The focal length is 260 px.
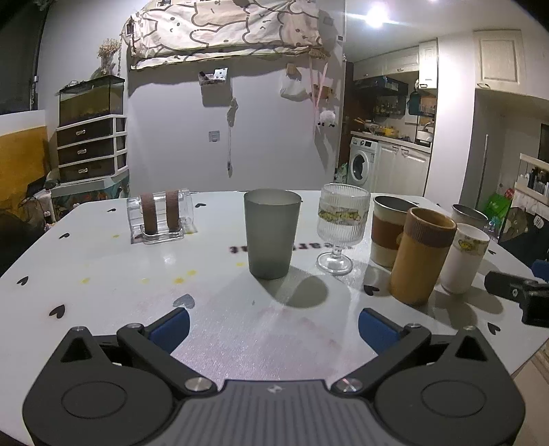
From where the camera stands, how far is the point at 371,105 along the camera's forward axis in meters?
3.118

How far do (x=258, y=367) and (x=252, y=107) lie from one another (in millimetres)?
1241

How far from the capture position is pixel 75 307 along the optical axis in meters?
0.266

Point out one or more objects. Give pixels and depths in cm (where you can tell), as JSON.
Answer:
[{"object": "brown-banded cup", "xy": [391, 231], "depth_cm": 36.7}, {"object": "frosted grey cup", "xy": [271, 233], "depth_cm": 32.7}, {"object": "ribbed stemmed glass", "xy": [342, 227]}, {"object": "white table", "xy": [102, 260], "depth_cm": 37.6}, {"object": "tan cup", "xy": [420, 256], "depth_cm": 28.4}, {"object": "white cup", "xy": [461, 257], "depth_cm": 30.3}]

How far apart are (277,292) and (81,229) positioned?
498 millimetres

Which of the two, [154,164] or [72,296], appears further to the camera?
[154,164]

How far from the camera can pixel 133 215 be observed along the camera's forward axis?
1.411 feet

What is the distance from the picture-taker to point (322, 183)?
1405mm

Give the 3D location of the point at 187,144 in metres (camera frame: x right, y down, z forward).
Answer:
(-0.438, -0.539, 1.182)

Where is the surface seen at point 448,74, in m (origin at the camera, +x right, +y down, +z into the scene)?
(1.399, -1.397, 1.304)

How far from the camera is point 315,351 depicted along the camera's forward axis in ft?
0.823

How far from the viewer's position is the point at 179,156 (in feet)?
3.955

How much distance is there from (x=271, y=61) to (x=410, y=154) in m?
1.680

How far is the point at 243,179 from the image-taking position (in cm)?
132.7

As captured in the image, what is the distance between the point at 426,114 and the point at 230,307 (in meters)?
2.522

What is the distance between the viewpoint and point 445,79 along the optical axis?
1.353m

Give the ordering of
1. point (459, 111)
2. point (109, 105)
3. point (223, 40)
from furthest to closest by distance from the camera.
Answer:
point (459, 111) → point (223, 40) → point (109, 105)

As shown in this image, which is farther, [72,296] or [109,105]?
[109,105]
